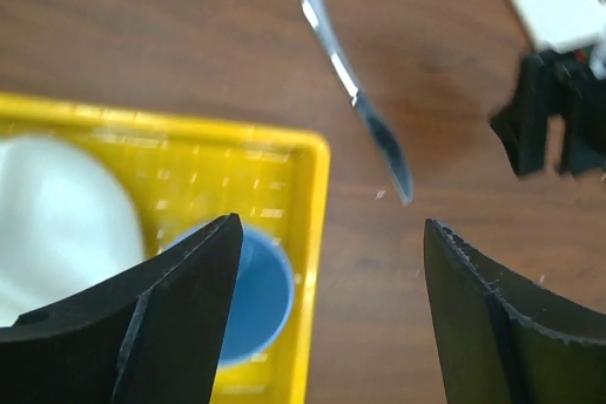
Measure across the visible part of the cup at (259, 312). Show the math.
Real span ≈ 7.1 cm
Endpoints: (251, 356), (273, 239)
Apparent span = √((273 − 251)² + (356 − 239)²) = 119 px
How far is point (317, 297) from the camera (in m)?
0.43
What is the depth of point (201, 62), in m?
0.40
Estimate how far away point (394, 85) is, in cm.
45.1
